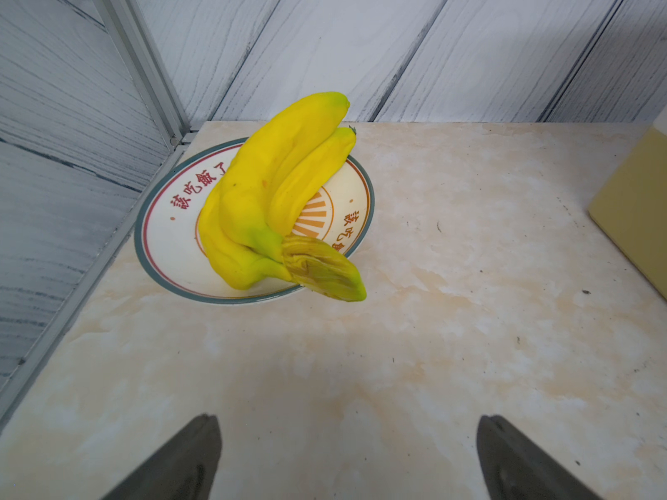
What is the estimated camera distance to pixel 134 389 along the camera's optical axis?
0.174 metres

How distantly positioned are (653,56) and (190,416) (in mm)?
561

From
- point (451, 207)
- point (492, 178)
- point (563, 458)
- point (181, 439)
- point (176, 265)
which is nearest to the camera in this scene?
point (181, 439)

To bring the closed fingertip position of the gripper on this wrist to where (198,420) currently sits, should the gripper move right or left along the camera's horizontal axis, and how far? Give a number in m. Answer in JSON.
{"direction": "left", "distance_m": 0.045}

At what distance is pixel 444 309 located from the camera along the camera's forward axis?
0.201m

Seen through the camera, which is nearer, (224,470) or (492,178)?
(224,470)

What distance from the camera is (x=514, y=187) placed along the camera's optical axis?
28.4 cm

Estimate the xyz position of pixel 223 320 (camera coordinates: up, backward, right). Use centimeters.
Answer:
(-4.8, -20.1, -7.9)

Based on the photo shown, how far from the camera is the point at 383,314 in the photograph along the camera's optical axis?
0.658 ft

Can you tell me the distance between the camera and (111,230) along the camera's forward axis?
12.69 inches

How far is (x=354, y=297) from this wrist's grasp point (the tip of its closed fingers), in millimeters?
72

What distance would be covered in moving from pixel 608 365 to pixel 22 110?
482 millimetres

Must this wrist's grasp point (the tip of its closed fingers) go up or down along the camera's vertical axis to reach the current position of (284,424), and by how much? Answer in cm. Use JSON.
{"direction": "down", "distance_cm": 4.0}

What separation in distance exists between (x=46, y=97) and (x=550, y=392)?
0.457 m

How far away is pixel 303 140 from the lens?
0.227m

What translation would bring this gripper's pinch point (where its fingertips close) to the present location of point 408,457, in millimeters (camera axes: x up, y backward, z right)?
(-51, -54, 39)

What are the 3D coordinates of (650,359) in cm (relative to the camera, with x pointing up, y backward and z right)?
(-6.7, -17.4, 20.7)

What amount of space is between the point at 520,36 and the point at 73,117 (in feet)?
1.562

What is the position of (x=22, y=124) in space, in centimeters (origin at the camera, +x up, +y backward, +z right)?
(9.9, -25.0, -26.3)

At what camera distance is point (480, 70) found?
344mm

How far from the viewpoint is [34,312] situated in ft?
0.822

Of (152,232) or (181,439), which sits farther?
(152,232)

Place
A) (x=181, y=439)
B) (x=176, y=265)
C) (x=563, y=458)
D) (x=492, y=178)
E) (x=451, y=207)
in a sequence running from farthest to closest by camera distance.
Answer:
(x=492, y=178) > (x=451, y=207) > (x=176, y=265) > (x=563, y=458) > (x=181, y=439)

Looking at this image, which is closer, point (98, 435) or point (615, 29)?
point (98, 435)

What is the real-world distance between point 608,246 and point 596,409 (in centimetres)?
14.2

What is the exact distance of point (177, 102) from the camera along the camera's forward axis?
391mm

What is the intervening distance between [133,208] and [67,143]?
0.081 meters
